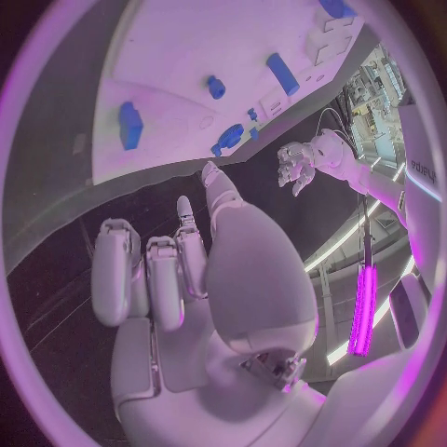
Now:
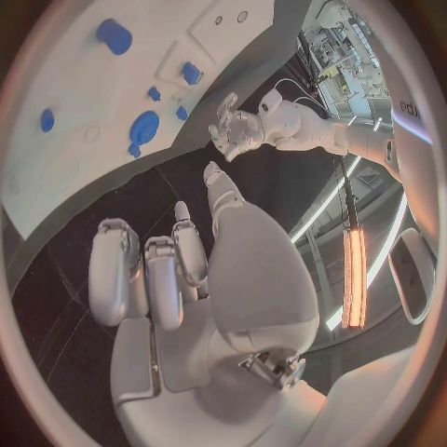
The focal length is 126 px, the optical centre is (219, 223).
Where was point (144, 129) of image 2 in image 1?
[234, 137]
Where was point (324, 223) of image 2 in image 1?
[338, 260]
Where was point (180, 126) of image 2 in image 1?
[245, 140]
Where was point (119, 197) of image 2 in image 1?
[158, 186]
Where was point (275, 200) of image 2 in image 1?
[298, 226]
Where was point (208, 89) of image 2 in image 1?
[274, 119]
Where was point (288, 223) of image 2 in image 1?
[303, 252]
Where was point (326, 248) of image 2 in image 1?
[336, 285]
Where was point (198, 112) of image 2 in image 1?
[260, 133]
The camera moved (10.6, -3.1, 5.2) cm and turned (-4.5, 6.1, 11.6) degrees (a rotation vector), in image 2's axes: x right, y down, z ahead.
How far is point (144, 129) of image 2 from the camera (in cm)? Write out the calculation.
In image 1: (234, 137)
Lens distortion: too large to triangulate
Depth by eye ≈ 17.2 cm
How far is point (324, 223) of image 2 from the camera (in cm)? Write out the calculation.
In image 1: (338, 260)
Lens distortion: too large to triangulate
Depth by eye ≈ 247.0 cm
